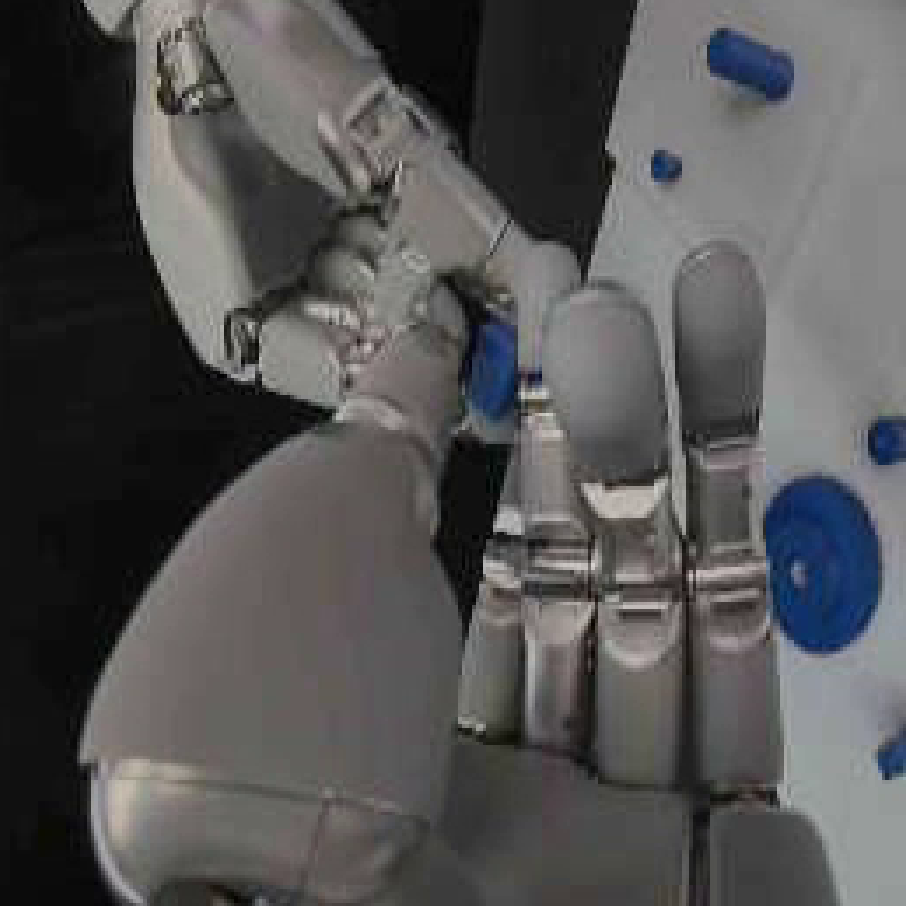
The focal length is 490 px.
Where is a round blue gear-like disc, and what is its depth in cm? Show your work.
Pixel: (820, 564)
Opposite edges: (823, 477), (823, 652)
Size in pixels = 652 - 477 = 175 px
True size: about 5.7 cm
Distance = focal length * true size / size in pixels = 490 * 5.7 / 175 = 16.0 cm
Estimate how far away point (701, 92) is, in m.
0.186
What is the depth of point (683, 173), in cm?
21.3
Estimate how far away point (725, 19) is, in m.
0.162
